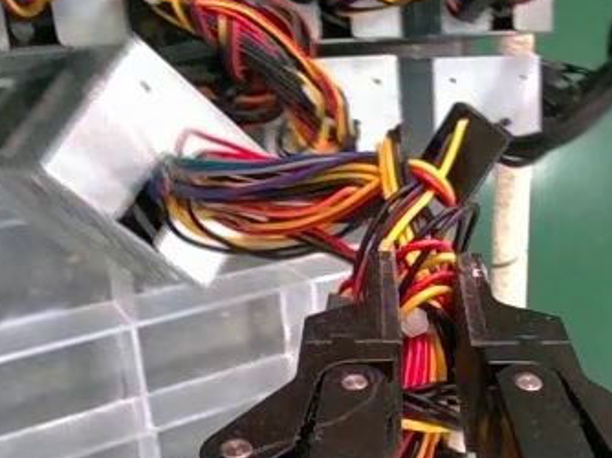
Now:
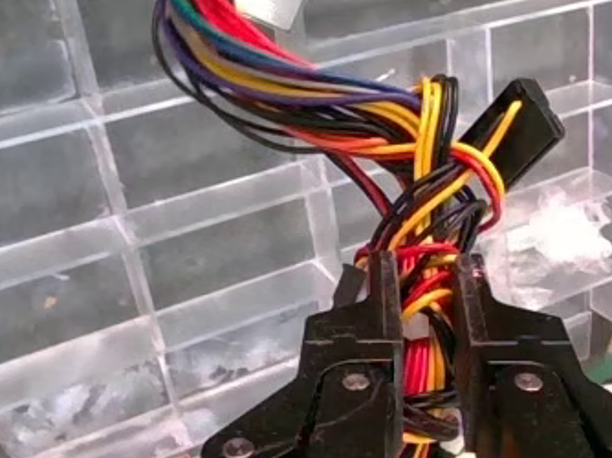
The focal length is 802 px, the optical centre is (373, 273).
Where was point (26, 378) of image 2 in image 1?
out of view
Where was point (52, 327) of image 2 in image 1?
out of view
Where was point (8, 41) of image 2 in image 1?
out of view
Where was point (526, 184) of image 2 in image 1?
hidden
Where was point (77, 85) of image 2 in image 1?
out of view
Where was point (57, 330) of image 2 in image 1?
out of view
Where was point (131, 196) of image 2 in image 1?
out of view
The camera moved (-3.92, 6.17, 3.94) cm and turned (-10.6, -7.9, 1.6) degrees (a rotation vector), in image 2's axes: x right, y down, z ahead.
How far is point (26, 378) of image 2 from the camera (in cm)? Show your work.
Same point in image 1: out of view, so can't triangulate
Estimated depth ≈ 50.9 cm
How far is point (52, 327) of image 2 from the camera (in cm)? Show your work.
Same point in image 1: out of view, so can't triangulate
Estimated depth ≈ 50.9 cm
